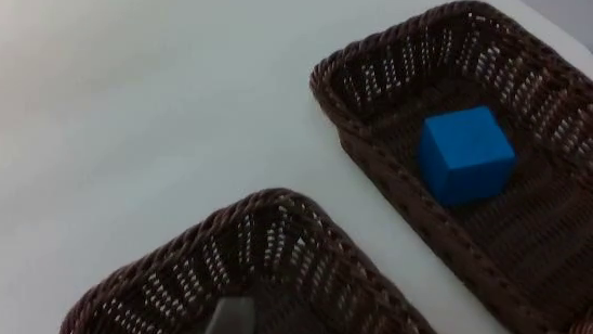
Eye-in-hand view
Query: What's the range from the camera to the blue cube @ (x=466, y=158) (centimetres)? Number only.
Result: 47.5
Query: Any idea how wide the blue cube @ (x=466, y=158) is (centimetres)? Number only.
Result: 6.7
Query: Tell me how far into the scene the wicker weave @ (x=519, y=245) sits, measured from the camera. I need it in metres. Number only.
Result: 0.493
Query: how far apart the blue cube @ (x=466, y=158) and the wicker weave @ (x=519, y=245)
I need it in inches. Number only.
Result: 3.2
